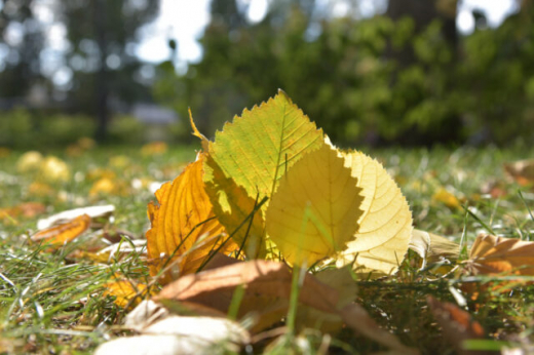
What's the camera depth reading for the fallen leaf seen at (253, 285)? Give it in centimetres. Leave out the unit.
28.3
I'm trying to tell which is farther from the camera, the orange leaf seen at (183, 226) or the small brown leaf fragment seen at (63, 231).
small brown leaf fragment
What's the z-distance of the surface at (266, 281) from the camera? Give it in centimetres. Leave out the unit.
28.4
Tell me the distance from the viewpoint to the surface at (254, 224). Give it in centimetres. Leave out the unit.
32.6
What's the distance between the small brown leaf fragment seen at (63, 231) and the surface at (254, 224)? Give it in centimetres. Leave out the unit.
14.8
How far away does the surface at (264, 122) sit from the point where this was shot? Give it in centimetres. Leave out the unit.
32.1
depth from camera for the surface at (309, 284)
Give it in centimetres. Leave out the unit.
28.3
